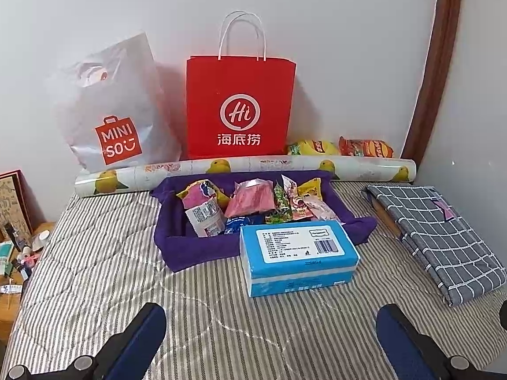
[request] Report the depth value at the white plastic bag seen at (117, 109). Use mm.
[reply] I'd say 432 mm.
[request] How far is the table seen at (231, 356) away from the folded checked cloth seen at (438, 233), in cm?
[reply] Just about 47.0 cm.
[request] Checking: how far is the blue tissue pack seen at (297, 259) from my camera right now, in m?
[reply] The blue tissue pack seen at (297, 259) sits about 0.348 m away.
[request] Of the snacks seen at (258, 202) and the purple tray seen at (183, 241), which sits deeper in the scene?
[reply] That would be the snacks.
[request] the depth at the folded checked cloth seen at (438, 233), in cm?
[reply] Around 49.3 cm.
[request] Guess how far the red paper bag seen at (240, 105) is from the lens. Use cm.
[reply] That's 52.5 cm.
